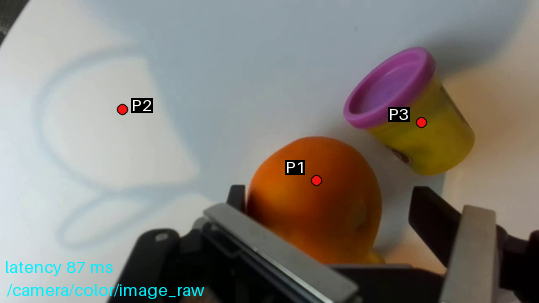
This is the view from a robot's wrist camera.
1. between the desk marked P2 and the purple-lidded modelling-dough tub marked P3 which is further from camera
The desk is further.
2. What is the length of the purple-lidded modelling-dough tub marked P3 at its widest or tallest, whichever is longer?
67 millimetres end to end.
